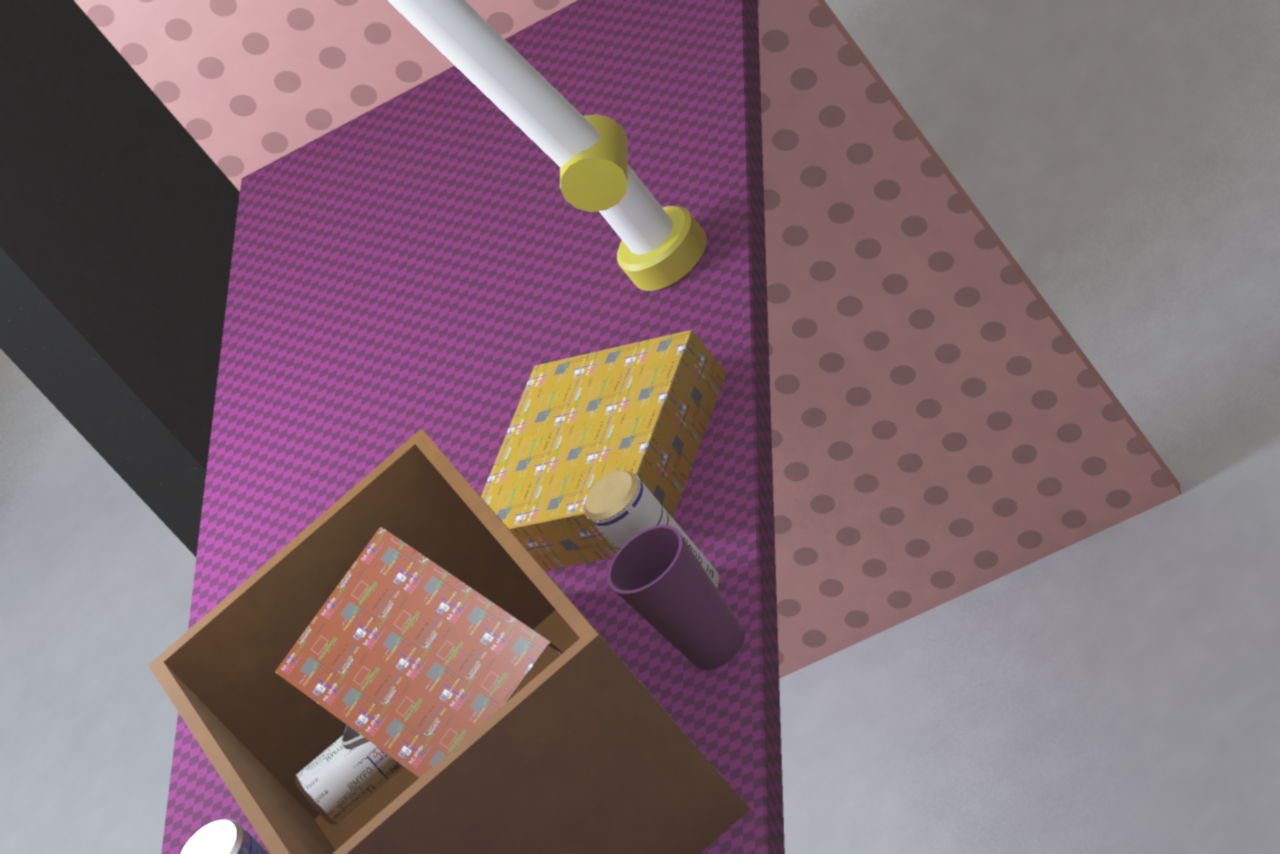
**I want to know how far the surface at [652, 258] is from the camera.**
Looks like 403 centimeters.

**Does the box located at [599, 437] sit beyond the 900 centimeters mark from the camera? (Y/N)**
N

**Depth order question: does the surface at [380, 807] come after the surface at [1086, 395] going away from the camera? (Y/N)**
N

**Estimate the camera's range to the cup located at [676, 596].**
Approximately 356 centimeters.

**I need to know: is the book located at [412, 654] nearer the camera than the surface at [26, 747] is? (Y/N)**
Y

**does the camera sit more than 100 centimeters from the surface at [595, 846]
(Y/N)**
Y

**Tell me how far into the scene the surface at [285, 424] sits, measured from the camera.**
It's about 426 centimeters away.

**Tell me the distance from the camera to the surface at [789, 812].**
Looks like 493 centimeters.

